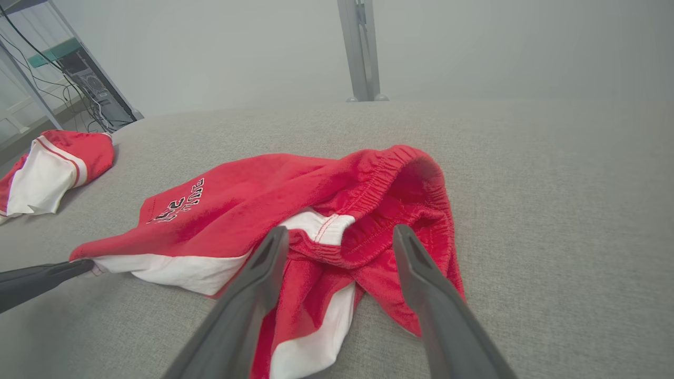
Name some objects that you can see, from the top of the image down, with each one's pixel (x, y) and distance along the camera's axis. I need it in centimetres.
1. black computer tower: [82, 70]; 138.6 cm
2. red and white cloth: [340, 216]; 15.9 cm

